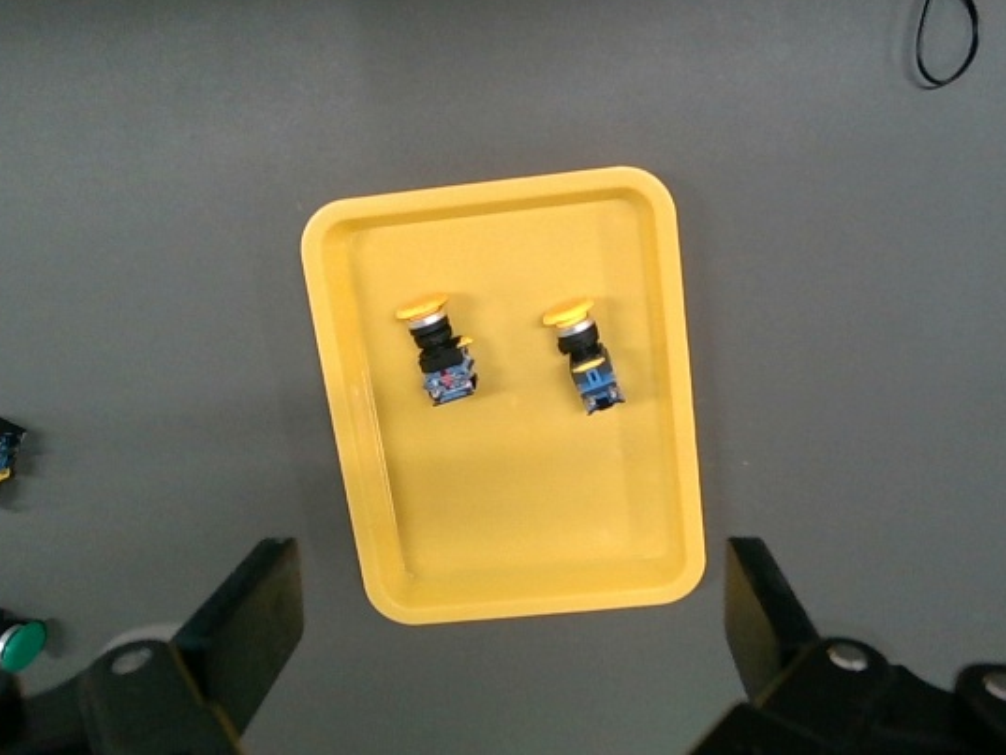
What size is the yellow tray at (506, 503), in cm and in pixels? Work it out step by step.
True size ≈ 33.4 cm
Edge pixels: (483, 184), (531, 614)
Size in pixels = √((531 − 483)² + (614 − 184)²) = 433 px
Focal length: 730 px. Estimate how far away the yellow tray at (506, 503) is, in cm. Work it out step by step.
Distance from the camera = focal length × true size ÷ size in pixels = 730 × 33.4 ÷ 433 = 56.3 cm
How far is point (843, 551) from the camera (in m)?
0.575
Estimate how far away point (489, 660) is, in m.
0.610
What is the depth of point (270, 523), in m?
0.593
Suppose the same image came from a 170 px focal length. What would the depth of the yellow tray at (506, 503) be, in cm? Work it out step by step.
Distance from the camera = focal length × true size ÷ size in pixels = 170 × 33.4 ÷ 433 = 13.1 cm
